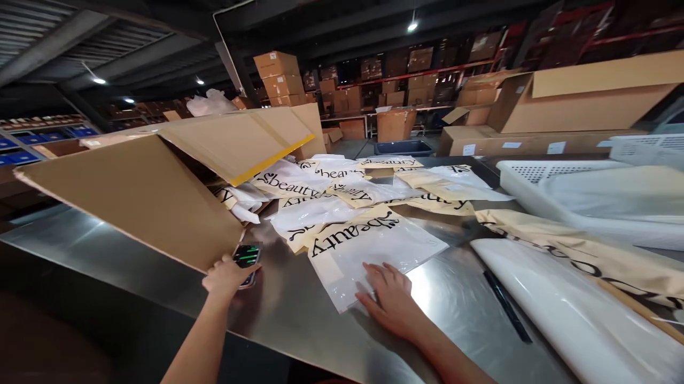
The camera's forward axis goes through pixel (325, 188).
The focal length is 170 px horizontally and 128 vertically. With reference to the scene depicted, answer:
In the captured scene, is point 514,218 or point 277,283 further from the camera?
point 277,283

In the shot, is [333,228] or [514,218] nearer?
[514,218]

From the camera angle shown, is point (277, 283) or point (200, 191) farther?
point (277, 283)

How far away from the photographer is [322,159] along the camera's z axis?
3.365 feet

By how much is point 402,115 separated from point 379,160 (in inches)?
108.65

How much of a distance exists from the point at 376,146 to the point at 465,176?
1067mm

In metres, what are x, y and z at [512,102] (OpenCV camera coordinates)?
(1.548, -0.949, 1.394)

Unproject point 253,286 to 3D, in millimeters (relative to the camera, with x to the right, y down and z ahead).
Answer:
(-195, 349, 451)

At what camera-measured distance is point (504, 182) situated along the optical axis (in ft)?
2.117

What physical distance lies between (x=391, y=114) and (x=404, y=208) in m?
3.146

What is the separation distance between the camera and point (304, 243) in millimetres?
517

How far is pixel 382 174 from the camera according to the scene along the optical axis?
0.968 m

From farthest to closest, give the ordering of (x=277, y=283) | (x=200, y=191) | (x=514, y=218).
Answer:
(x=277, y=283), (x=200, y=191), (x=514, y=218)

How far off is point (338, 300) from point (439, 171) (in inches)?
30.50

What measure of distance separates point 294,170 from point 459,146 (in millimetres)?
1611

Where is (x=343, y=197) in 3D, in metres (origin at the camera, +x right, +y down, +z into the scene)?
(0.068, 0.044, 0.656)

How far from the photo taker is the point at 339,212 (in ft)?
1.966

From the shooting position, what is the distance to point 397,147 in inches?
65.44

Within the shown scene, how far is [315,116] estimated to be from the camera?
3.314ft

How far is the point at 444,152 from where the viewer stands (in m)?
1.736

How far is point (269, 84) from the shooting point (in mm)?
2948

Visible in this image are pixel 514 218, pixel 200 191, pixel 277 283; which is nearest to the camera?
pixel 514 218

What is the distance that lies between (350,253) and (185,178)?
0.525 meters
